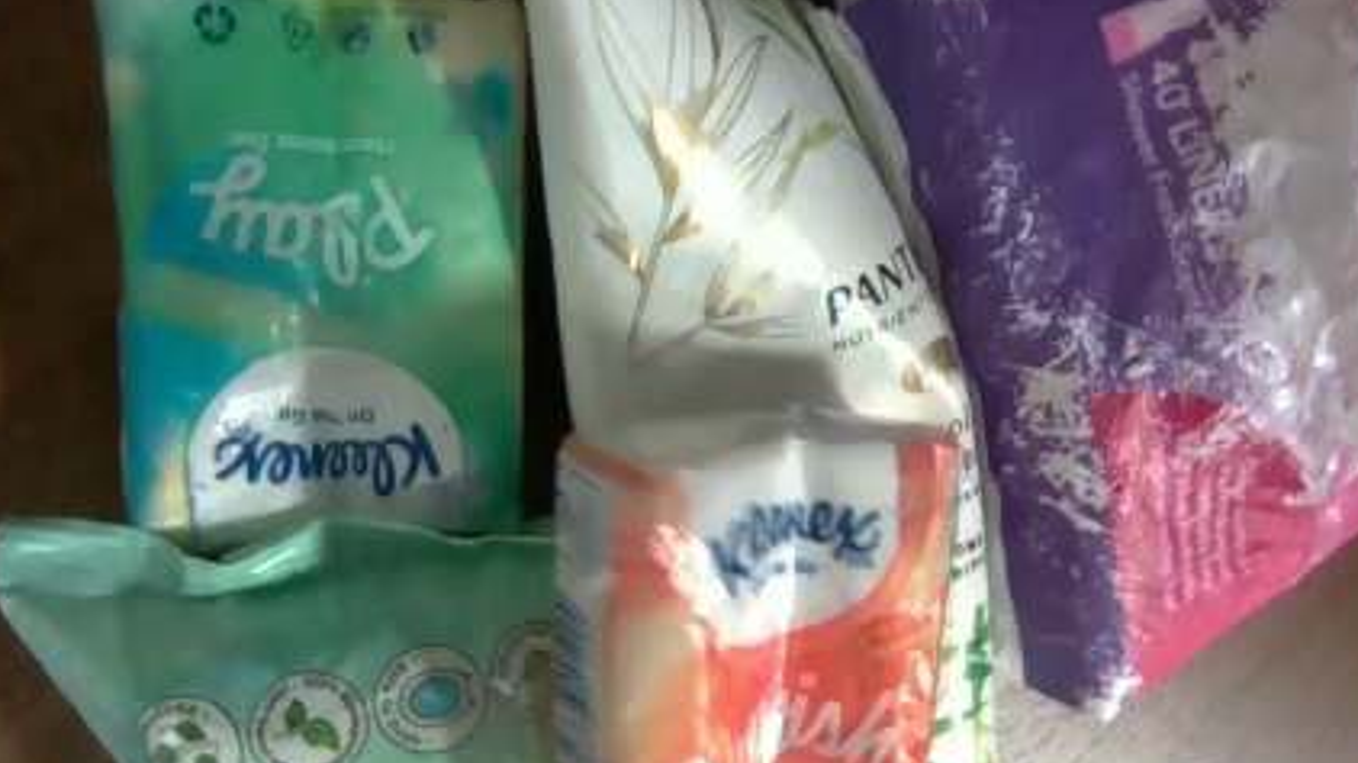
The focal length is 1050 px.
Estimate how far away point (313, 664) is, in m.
0.14
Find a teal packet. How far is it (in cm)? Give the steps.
Position in the image: (313, 85)
Endpoints: (120, 243), (519, 243)
Apparent size = 519 − 120 = 399 px
Real size ≈ 4.9 cm
Distance from the camera = focal length × real size / apparent size = 1050 × 4.9 / 399 = 12.9 cm
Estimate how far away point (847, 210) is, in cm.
14.5
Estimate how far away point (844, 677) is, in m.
0.14
